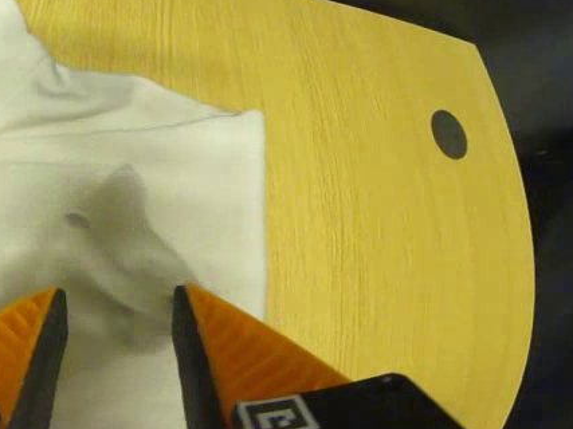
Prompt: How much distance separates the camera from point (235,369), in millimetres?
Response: 103 millimetres

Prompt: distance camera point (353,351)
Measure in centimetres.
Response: 29.0 centimetres

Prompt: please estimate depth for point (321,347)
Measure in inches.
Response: 11.0 inches

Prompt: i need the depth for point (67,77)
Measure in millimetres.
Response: 217 millimetres

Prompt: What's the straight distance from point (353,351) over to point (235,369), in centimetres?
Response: 20.8 centimetres

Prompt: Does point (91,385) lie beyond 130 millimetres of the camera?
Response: yes

